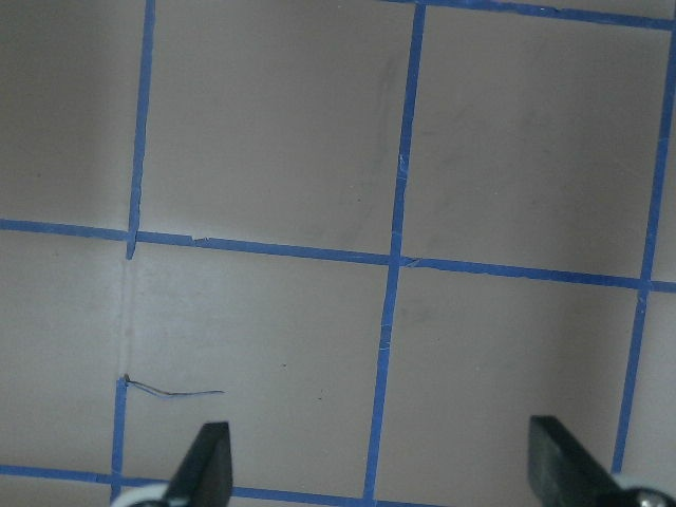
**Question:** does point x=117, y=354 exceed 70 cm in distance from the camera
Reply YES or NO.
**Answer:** NO.

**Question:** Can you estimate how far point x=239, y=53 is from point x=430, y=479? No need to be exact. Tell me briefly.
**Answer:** The distance from point x=430, y=479 to point x=239, y=53 is 44 cm.

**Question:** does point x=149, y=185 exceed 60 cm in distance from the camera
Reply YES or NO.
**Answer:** NO.

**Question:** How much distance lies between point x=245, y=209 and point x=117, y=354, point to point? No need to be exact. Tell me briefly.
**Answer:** Measured point to point, point x=245, y=209 and point x=117, y=354 are 18 cm apart.

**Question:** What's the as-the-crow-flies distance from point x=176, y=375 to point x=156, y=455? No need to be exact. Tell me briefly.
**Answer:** Point x=156, y=455 lies at a distance from point x=176, y=375 of about 8 cm.

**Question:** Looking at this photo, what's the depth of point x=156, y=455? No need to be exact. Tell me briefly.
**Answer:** In this image, the depth of point x=156, y=455 is roughly 48 cm.

